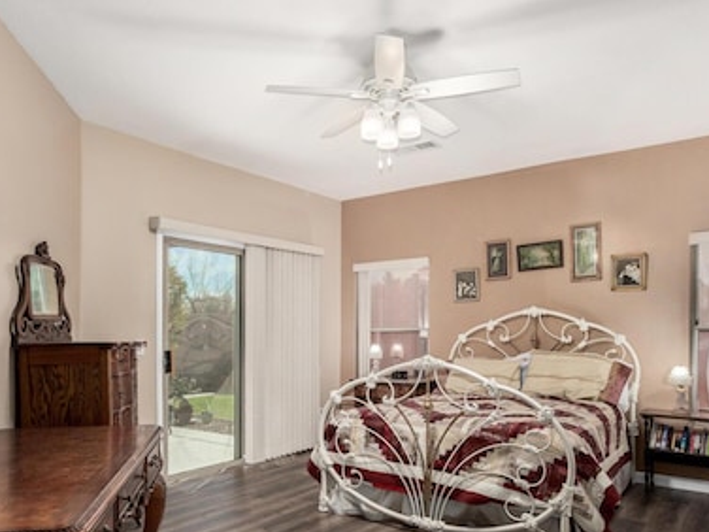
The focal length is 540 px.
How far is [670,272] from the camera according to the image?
467 cm

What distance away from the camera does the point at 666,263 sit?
4697mm

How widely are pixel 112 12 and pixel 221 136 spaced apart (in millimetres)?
1692

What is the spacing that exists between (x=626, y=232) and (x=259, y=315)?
133 inches

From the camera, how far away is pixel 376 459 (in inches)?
138

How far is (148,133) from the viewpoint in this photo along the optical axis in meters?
4.18

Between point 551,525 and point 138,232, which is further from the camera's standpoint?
point 138,232

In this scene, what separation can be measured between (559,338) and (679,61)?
2.50 meters

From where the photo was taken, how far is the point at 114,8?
8.52 ft

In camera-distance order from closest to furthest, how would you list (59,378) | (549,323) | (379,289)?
1. (59,378)
2. (549,323)
3. (379,289)

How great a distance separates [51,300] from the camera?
311cm

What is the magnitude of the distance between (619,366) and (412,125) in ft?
9.25

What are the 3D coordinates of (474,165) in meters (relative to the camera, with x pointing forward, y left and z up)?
(5.30, -1.11, 0.93)

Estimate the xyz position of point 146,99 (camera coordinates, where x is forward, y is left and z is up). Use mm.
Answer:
(3558, 1393, 1095)

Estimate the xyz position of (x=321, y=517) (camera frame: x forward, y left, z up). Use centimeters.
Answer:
(351, 23, -172)

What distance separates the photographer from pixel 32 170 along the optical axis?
299 centimetres

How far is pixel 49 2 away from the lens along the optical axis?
2.53 m

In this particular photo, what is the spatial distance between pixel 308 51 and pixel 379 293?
12.0 ft

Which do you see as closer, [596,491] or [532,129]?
[596,491]

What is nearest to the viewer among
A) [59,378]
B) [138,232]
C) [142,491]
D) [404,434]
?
[142,491]

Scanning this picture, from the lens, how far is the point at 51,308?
309 cm

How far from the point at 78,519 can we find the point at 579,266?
4.75 m
